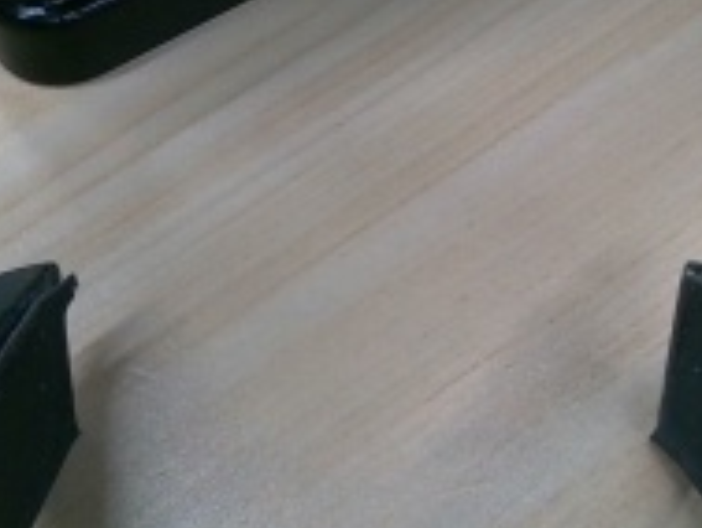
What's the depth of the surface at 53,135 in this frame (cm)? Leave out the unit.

12.3

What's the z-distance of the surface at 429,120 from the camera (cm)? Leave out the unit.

12.9

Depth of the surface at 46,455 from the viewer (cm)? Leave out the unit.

8.1

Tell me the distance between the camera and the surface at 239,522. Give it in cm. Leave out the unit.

9.8

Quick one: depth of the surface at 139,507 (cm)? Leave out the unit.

9.8

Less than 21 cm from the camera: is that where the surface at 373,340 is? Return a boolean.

True

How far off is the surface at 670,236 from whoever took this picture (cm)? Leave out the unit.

12.2

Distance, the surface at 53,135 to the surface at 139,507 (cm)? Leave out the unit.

6.0

